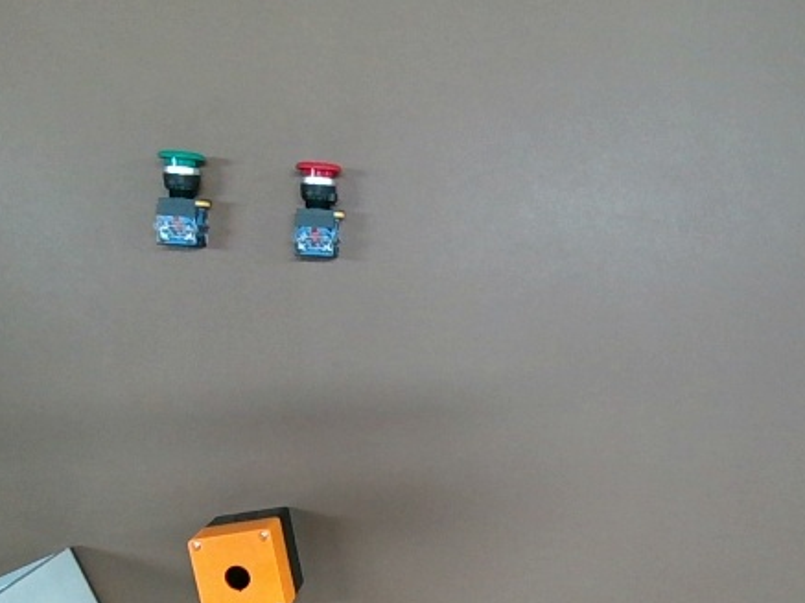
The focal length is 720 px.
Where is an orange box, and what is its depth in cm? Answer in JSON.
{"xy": [245, 561], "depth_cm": 60.4}
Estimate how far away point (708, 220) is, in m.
0.618
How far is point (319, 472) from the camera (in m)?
0.657
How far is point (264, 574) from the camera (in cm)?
60.6
